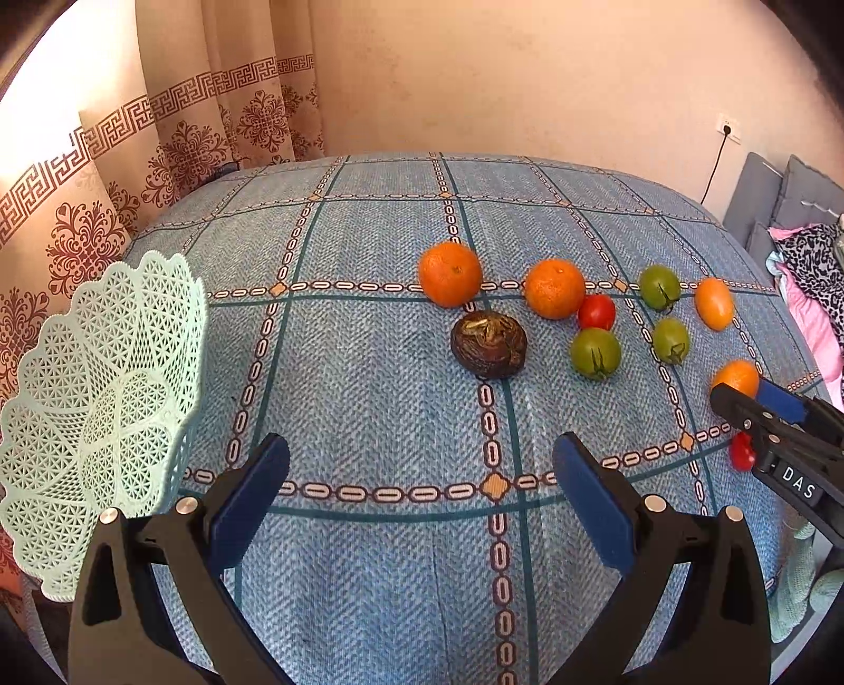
The side of the image the woven blue checked cloth seen at (420, 548) must move toward to reach the large orange seen at (555, 286) is the right.
The side of the image the woven blue checked cloth seen at (420, 548) must move toward to reach the red tomato seen at (596, 312) is the right.
Along the image's vertical axis, the red tomato seen at (596, 312) is displaced from the woven blue checked cloth seen at (420, 548) in this direction: up.
In terms of distance from the viewer, the woven blue checked cloth seen at (420, 548) is, compared with the red tomato seen at (596, 312), closer.
Toward the large orange seen at (555, 286), the woven blue checked cloth seen at (420, 548) must move in the image in this vertical direction: up.
The way the dark wrinkled fruit seen at (488, 341) must go, vertically in the frame, to land at the woven blue checked cloth seen at (420, 548) is down.
Distance to the camera of the large orange seen at (555, 286), compared with the woven blue checked cloth seen at (420, 548): farther.
